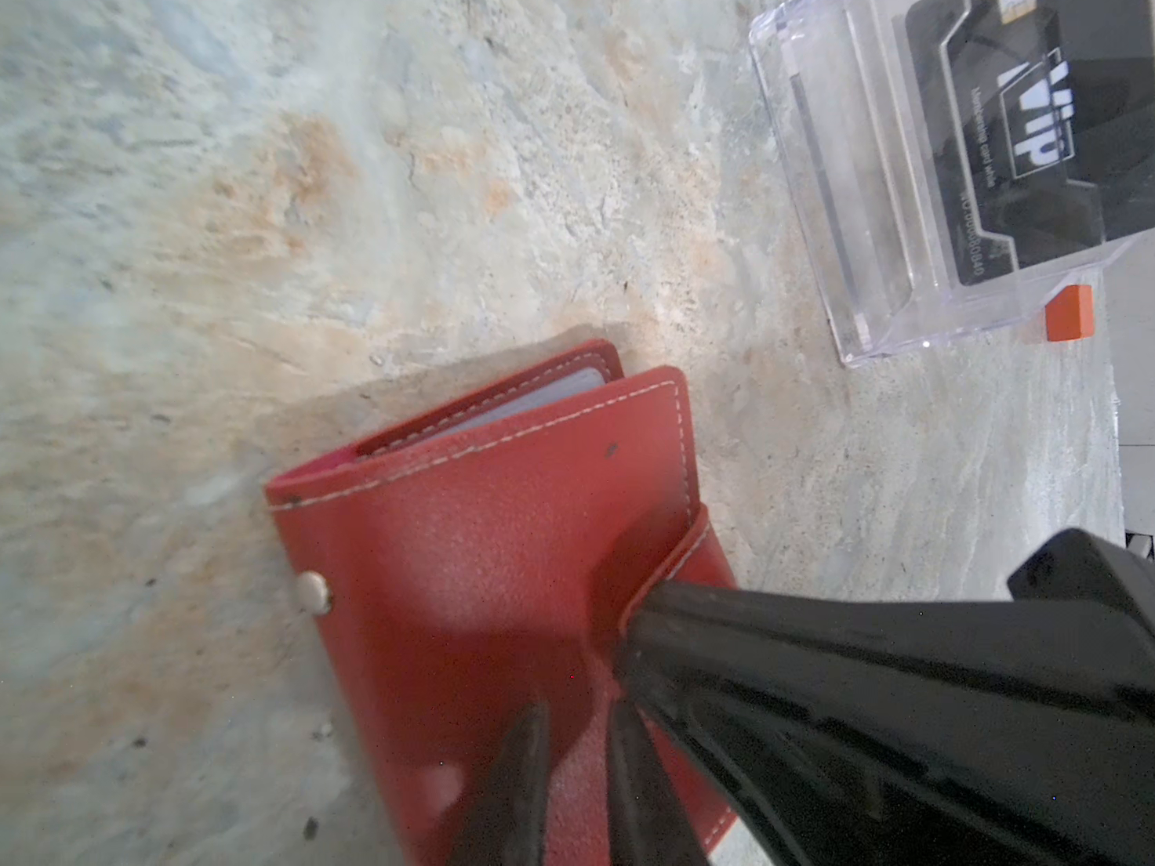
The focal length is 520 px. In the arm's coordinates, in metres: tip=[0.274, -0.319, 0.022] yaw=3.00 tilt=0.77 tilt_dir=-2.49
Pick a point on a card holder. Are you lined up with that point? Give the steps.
Card holder: at (483, 545)
Where the gripper would land if lowered straight down: (533, 701)
Error right in the picture ≈ -0.011 m
Error up in the picture ≈ 0.031 m
Picture right, in the arm's axes = (cos(yaw), sin(yaw)) = (cos(3.00), sin(3.00)) = (-0.990, 0.141)
Picture up, in the arm's axes = (-sin(yaw), cos(yaw)) = (-0.141, -0.990)
Move = error right * picture right + error up * picture up = -0.011 * (-0.990, 0.141) + 0.031 * (-0.141, -0.990) = (0.007, -0.032) m
New position = tip + move = (0.274, -0.319) + (0.007, -0.032) = (0.281, -0.351) m
Length of the move = sqrt(0.007^2 + (-0.032)^2) = 0.033 m
Lined up (within 0.02 m)? 0.033 >= 0.02, so no
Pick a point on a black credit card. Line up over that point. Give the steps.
Black credit card: at (1029, 112)
Where the gripper would land if lowered straight down: (533, 701)
Error right in the picture ≈ 0.150 m
Error up in the picture ≈ 0.145 m
Picture right, in the arm's axes = (cos(yaw), sin(yaw)) = (cos(3.00), sin(3.00)) = (-0.990, 0.141)
Picture up, in the arm's axes = (-sin(yaw), cos(yaw)) = (-0.141, -0.990)
Move = error right * picture right + error up * picture up = 0.150 * (-0.990, 0.141) + 0.145 * (-0.141, -0.990) = (-0.169, -0.122) m
New position = tip + move = (0.274, -0.319) + (-0.169, -0.122) = (0.105, -0.441) m
Length of the move = sqrt((-0.169)^2 + (-0.122)^2) = 0.208 m
Lined up before moving (within 0.02 m)? 0.208 >= 0.02, so no
